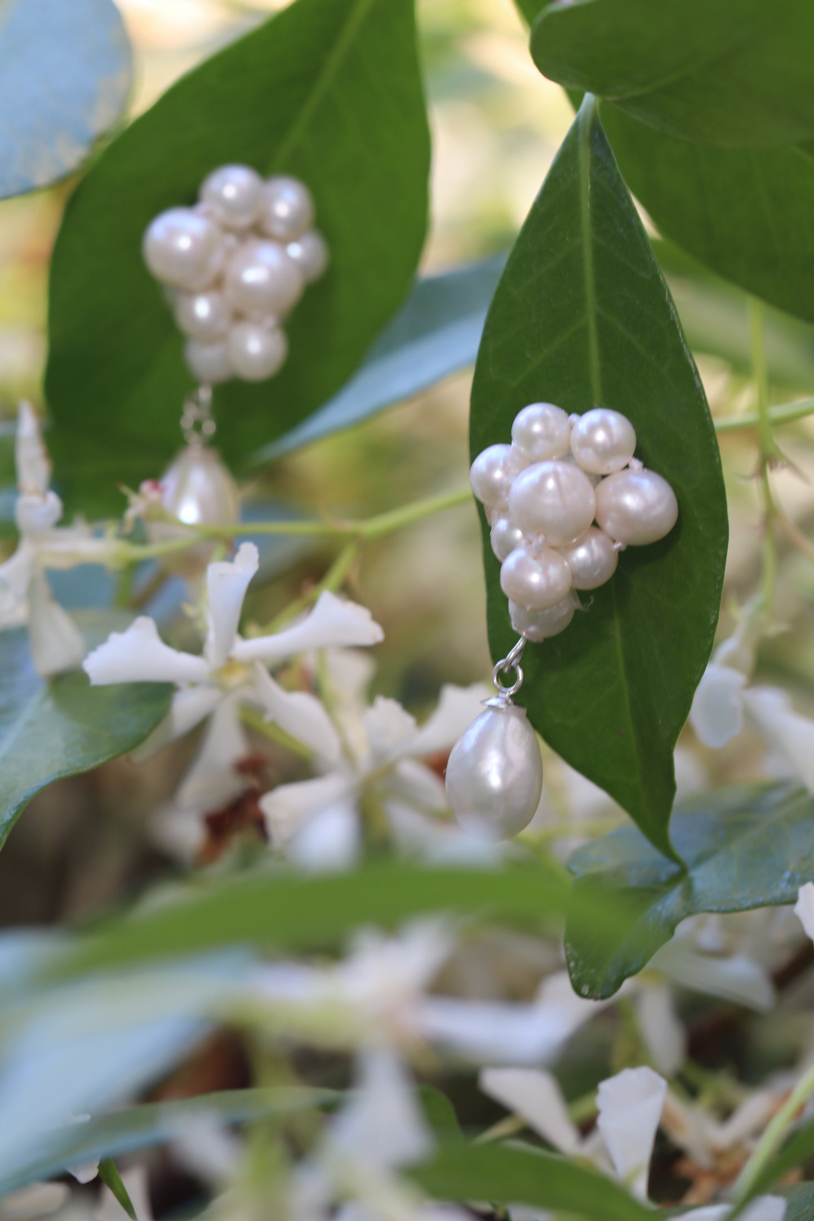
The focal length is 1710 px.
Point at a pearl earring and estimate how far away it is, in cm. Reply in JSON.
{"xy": [542, 579], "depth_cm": 13.8}
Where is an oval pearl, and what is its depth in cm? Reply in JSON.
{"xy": [496, 774], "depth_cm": 14.0}
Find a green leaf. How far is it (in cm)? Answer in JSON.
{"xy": [641, 373], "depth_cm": 14.2}
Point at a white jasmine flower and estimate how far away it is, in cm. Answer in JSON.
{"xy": [231, 677], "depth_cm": 16.2}
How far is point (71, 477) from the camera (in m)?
0.199
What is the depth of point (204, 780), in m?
0.181
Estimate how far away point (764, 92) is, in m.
0.131
